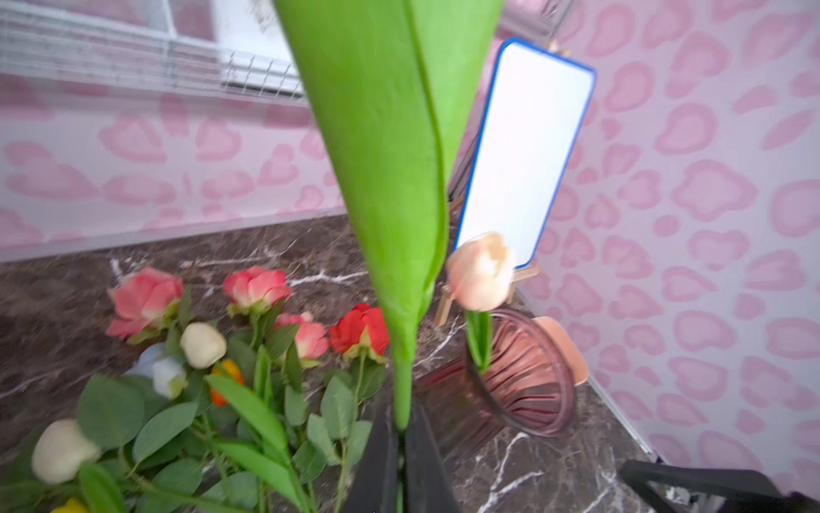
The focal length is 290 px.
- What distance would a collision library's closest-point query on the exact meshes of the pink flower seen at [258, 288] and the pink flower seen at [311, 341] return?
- 1.7 cm
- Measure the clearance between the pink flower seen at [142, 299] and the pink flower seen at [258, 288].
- 4.2 cm
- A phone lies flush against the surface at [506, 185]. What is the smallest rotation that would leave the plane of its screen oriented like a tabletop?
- 65 degrees
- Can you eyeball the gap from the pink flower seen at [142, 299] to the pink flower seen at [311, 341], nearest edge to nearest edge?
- 11.0 cm
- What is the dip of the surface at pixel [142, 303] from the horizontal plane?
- 26 degrees
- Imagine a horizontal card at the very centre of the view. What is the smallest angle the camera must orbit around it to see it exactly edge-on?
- 43 degrees
